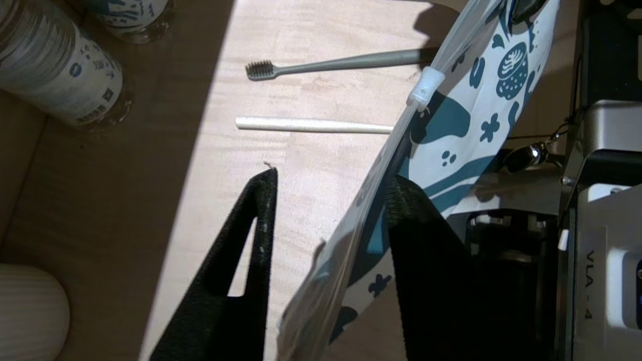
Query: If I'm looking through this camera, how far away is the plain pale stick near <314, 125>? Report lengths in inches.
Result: roughly 12.2 inches
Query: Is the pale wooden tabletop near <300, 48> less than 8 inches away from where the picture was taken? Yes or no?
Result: no
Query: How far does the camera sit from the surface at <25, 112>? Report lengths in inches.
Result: roughly 12.6 inches
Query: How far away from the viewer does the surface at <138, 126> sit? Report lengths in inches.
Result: roughly 13.0 inches
